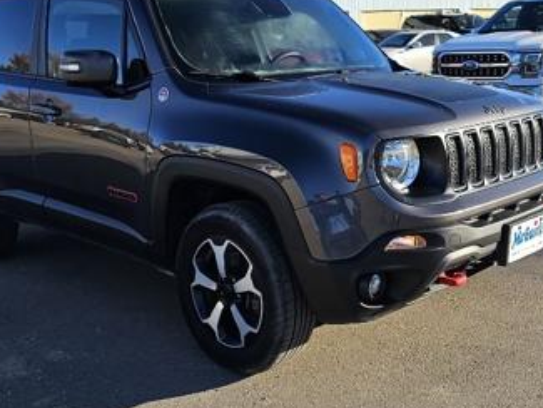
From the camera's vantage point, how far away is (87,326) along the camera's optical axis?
486cm

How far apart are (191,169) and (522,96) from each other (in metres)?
1.84

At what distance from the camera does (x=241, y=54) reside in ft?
14.5

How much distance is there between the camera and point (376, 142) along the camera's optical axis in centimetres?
348

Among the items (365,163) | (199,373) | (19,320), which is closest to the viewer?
(365,163)

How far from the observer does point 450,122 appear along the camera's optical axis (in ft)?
12.2

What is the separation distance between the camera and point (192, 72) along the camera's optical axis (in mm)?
4204

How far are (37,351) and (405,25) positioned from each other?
2514 cm

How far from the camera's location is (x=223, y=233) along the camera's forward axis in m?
3.88

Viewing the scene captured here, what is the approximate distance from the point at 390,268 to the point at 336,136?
0.60m

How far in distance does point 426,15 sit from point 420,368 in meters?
26.3

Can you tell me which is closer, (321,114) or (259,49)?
(321,114)

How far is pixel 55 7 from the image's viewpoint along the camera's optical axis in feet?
16.7

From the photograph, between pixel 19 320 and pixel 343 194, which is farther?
pixel 19 320

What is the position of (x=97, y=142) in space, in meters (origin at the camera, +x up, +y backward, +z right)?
(0.33, -4.62, -0.94)

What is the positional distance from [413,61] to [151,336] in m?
15.5

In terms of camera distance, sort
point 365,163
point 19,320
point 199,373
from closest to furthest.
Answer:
1. point 365,163
2. point 199,373
3. point 19,320

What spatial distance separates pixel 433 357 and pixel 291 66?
171 centimetres

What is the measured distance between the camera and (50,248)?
21.5 ft

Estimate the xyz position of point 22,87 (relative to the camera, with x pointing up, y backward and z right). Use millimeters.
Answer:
(714, -5281, -1521)

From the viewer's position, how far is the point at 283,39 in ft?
15.2

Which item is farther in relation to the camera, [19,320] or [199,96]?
[19,320]

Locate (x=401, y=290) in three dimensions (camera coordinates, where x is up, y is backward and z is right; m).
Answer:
(-0.37, -3.56, 0.56)
